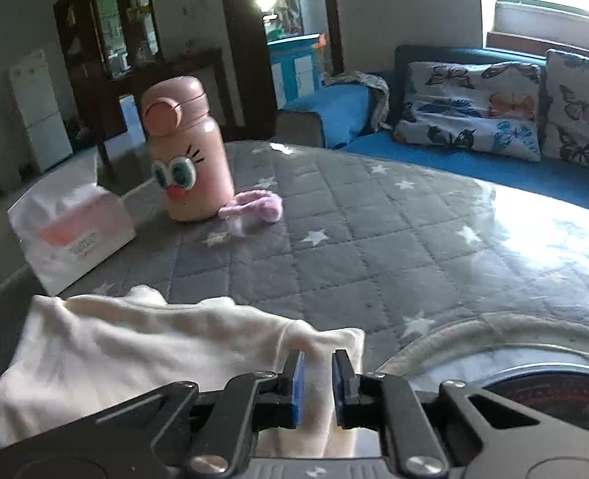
How much depth separates point (199, 313) from point (502, 179)?
Roughly 33 inches farther from the camera.
How much depth separates point (251, 383) from point (77, 111)?
Roughly 147 inches farther from the camera.
How much depth separates point (376, 85) from point (239, 125)?
Roughly 47 inches farther from the camera.
What depth would a depth sensor at the camera report for point (313, 264)?
Its depth is about 12 inches.
In the actual world, point (77, 111) is how far from point (376, 85)?
My estimate is 157 inches.
Measure point (313, 264) to point (251, 383), straight line.
About 9 inches apart.
